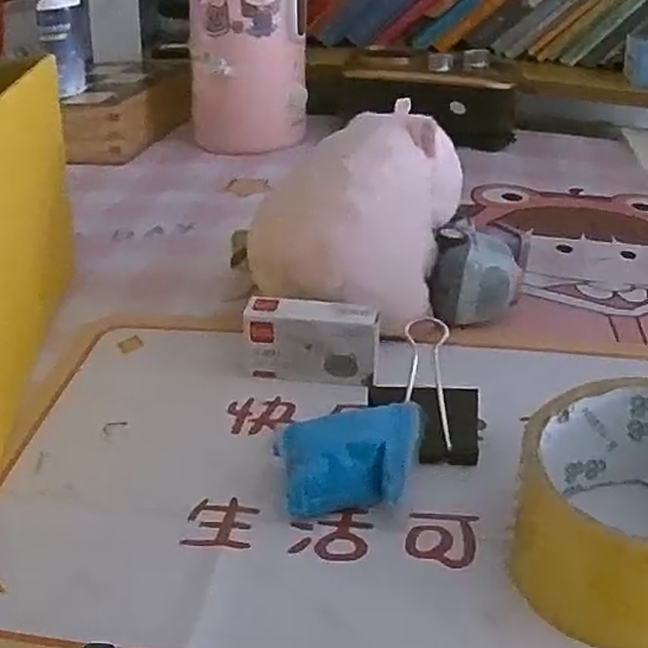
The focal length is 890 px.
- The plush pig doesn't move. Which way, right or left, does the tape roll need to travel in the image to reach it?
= left
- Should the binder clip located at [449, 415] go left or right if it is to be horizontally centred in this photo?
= left
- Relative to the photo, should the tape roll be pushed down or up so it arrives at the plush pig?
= up
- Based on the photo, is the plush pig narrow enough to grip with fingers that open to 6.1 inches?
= Yes.
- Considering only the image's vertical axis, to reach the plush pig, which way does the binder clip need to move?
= up
